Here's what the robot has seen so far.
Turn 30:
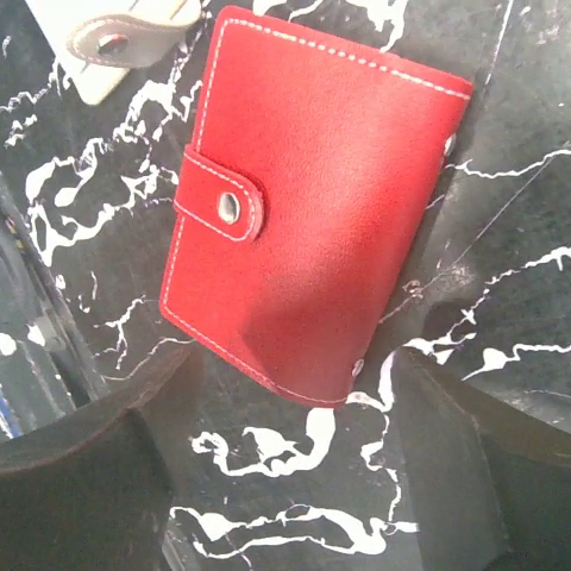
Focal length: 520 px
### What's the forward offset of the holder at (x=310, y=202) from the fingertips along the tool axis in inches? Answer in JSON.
{"estimate_in": 1.2}

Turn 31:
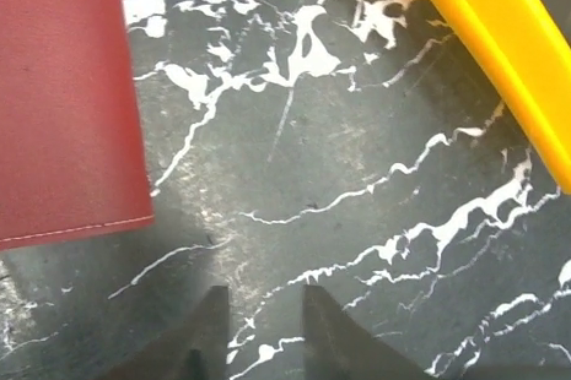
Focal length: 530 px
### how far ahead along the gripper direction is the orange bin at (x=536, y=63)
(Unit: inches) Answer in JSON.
{"estimate_in": 3.6}

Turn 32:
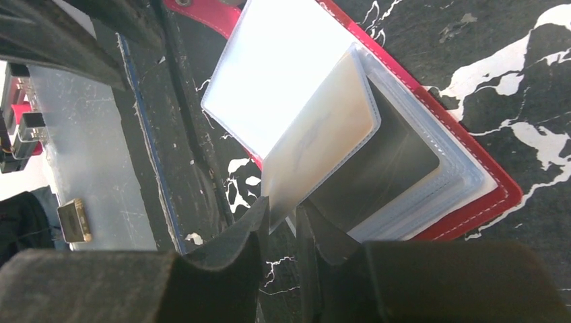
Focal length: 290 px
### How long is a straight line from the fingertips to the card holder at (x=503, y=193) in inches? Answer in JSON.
{"estimate_in": 3.7}

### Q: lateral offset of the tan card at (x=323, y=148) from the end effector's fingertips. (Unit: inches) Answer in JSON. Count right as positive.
{"right_in": 0.7}

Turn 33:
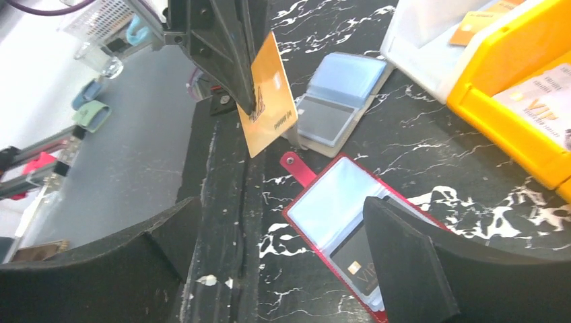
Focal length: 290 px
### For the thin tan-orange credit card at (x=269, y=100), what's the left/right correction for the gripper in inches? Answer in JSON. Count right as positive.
{"right_in": -0.3}

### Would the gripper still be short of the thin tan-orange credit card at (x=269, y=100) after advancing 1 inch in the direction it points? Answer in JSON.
{"estimate": true}

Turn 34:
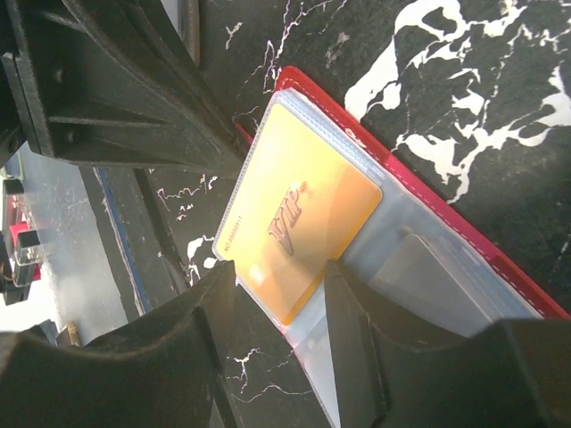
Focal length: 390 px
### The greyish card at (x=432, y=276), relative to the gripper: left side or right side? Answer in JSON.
{"estimate": "right"}

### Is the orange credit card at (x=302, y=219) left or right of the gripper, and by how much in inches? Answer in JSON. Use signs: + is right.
{"right_in": 0.4}

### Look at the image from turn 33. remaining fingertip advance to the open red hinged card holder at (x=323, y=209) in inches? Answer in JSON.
{"estimate_in": 3.4}

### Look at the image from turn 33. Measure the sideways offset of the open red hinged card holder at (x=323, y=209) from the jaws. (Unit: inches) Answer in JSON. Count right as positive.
{"right_in": 1.7}

